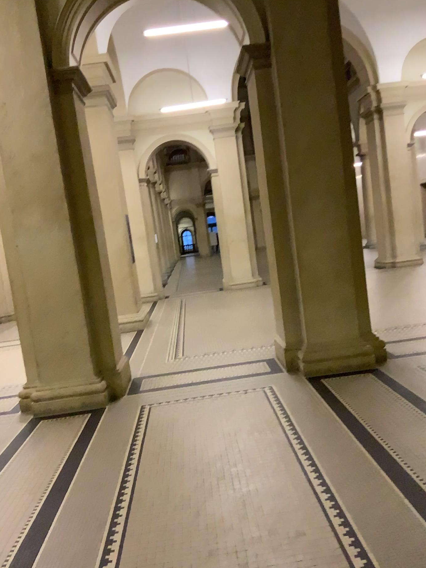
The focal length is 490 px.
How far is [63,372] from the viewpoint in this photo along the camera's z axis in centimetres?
478

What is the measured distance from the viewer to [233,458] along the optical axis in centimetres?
327

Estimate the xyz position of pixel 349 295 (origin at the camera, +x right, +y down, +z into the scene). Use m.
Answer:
(1.34, 0.12, 4.84)

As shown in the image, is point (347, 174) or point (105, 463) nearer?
point (105, 463)

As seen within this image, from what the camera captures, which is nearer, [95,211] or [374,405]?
[374,405]

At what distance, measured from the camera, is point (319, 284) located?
486 centimetres

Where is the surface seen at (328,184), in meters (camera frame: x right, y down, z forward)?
(1.11, -0.96, 4.75)

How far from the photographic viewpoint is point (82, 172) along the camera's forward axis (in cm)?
480

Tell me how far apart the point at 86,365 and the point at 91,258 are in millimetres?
1048

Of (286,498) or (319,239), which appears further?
(319,239)

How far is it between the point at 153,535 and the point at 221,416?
1.60m

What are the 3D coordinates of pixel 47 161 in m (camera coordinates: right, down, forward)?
(-1.54, -1.14, 4.58)

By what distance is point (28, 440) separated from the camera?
4.08m

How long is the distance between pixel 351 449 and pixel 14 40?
443 centimetres

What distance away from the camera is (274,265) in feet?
16.2

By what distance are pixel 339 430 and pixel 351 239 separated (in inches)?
79.2

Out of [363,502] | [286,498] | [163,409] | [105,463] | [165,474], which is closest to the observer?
[363,502]

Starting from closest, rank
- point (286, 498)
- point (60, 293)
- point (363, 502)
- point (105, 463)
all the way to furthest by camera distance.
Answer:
1. point (363, 502)
2. point (286, 498)
3. point (105, 463)
4. point (60, 293)

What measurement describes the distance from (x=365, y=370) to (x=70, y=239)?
3.13 metres

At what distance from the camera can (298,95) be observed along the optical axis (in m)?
4.68

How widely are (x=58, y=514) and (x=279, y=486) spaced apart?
4.21 feet

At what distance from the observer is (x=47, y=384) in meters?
4.76

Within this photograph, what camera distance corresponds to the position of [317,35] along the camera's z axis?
4.65 metres
